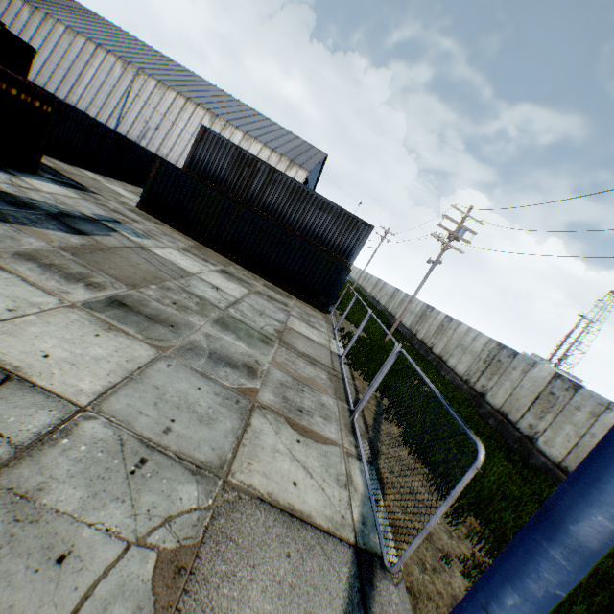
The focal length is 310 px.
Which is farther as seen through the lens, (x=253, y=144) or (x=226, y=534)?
(x=253, y=144)

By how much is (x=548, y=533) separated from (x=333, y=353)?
10033 millimetres

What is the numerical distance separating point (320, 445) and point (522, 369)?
13.1 metres

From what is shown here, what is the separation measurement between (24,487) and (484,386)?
18040 millimetres

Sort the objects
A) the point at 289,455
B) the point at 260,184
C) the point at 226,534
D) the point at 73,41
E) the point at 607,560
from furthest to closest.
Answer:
the point at 73,41 > the point at 260,184 > the point at 607,560 > the point at 289,455 > the point at 226,534

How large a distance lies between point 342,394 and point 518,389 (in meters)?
10.4

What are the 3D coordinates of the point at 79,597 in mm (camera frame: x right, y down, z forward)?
(-1745, 2223, 2352)

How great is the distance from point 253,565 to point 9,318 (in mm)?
4816

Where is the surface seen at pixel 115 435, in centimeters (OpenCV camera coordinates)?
(-234, 157, 376)

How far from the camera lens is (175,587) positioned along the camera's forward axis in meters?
2.71

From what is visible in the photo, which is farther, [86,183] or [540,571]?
[86,183]

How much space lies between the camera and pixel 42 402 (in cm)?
364

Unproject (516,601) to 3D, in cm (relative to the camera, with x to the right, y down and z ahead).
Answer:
(116, 162, 169)

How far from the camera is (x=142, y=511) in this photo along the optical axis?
10.3ft

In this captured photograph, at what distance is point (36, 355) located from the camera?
166 inches

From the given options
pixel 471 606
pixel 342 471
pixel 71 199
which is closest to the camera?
pixel 471 606

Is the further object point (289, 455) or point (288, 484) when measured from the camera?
point (289, 455)

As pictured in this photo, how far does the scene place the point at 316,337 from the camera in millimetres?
12492

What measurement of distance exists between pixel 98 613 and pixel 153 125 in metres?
50.4

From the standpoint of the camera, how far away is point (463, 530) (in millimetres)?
6109

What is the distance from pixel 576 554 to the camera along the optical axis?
1593 mm

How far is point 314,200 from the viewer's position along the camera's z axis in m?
19.2

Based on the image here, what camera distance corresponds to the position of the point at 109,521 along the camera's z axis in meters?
2.91
